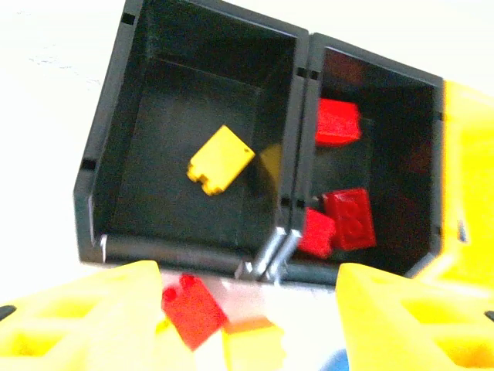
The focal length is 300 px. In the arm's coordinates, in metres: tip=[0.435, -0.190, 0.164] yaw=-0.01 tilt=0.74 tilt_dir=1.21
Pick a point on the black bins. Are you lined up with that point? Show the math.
Black bins: pixel (154, 154)
Where the gripper would land if it went straight down: (198, 256)
Error right in the image ≈ -0.033 m
Error up in the image ≈ 0.078 m
Image right, in the arm's axes = (cos(yaw), sin(yaw)) = (cos(-0.01), sin(-0.01)) = (1.000, -0.010)
Image up, in the arm's axes = (-sin(yaw), cos(yaw)) = (0.010, 1.000)
Move = error right · image right + error up · image up = -0.033 · (1.000, -0.010) + 0.078 · (0.010, 1.000) = (-0.032, 0.078) m
Target = tip + move = (0.435, -0.190) + (-0.032, 0.078) = (0.403, -0.112) m
Distance to move = √((-0.032)² + 0.078²) = 0.084 m
Lined up (within 0.02 m)? 0.084 ≥ 0.02, so no
